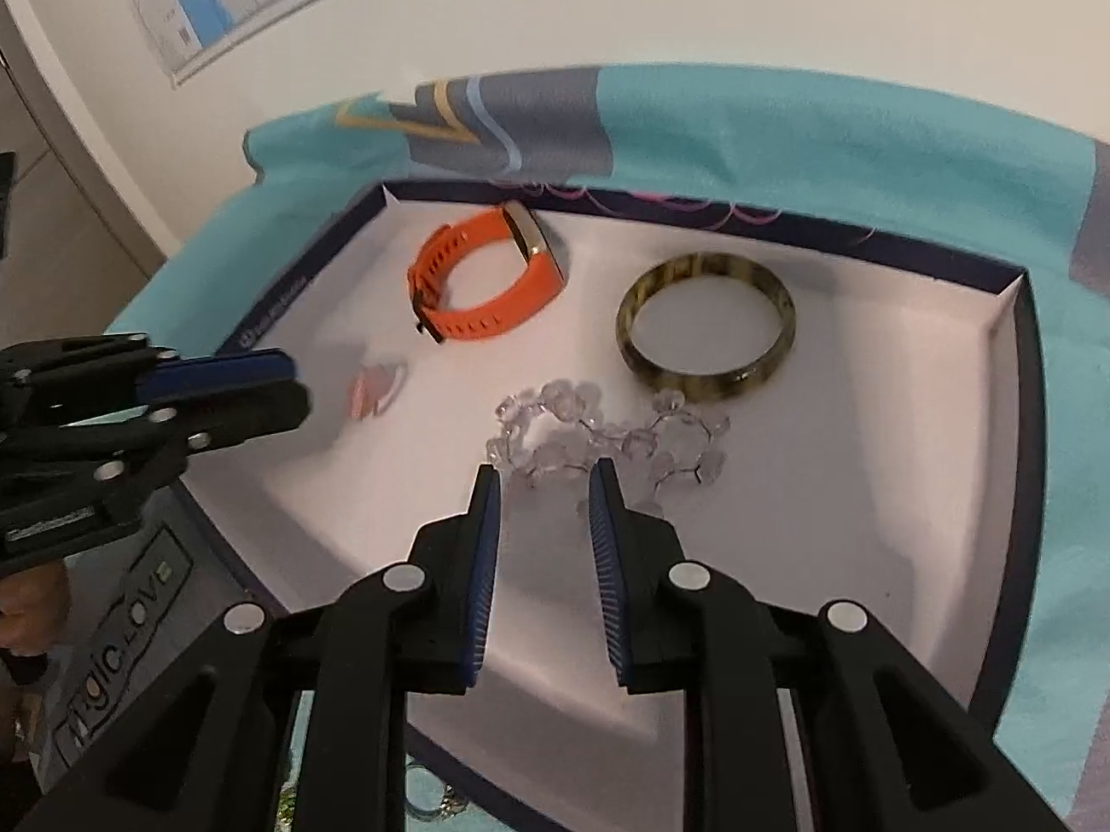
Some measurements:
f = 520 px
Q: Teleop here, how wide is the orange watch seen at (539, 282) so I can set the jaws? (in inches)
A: 2.4
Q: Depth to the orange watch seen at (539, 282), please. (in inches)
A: 7.7
